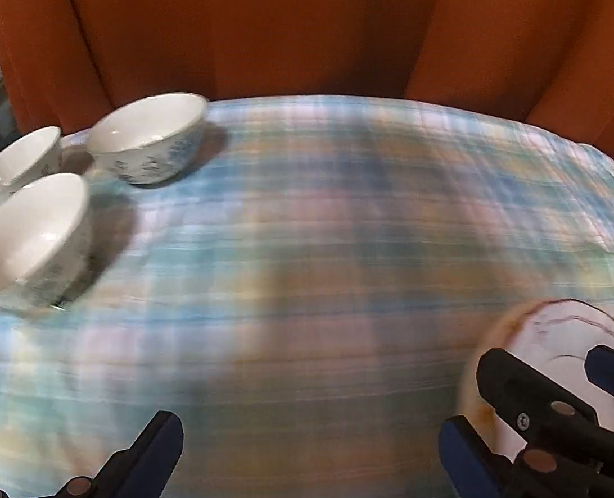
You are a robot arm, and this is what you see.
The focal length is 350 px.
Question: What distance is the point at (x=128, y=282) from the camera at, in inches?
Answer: Approximately 9.9 in.

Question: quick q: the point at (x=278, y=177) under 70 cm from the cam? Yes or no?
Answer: Yes.

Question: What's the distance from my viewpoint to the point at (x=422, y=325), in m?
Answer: Approximately 0.237 m.

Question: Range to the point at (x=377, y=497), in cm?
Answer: Approximately 15.7 cm.

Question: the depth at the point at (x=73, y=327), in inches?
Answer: Approximately 8.8 in.

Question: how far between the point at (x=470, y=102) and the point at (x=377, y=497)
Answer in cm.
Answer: Approximately 53.9 cm.

